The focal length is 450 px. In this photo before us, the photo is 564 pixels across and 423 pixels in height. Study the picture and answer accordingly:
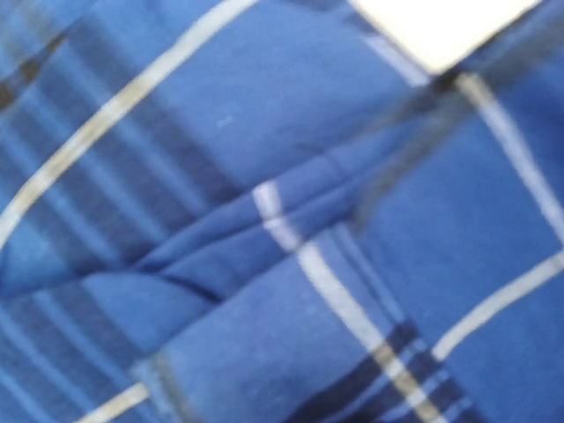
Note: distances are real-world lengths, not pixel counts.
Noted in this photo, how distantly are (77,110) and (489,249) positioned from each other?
0.092 meters

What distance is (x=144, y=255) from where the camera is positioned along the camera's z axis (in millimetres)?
90

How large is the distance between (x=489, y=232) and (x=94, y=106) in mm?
87

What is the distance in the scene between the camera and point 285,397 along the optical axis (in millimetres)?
87

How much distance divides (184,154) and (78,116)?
0.024m

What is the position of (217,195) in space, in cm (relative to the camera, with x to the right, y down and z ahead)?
(-1.2, -0.3, 9.0)

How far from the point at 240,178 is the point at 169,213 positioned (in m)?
0.016

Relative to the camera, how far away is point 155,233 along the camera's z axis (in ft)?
0.296

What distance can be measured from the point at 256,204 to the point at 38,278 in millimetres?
51

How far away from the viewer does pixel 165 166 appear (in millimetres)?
90

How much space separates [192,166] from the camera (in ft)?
0.294

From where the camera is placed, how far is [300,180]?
9.0 cm

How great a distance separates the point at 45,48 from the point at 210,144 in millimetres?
49

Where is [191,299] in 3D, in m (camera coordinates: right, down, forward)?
(-0.017, 0.018, 0.089)

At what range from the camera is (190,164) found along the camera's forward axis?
0.294 ft

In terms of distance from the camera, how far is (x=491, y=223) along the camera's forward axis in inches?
3.51

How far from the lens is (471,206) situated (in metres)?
0.089

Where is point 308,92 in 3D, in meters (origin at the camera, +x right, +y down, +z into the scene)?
(0.006, -0.024, 0.089)
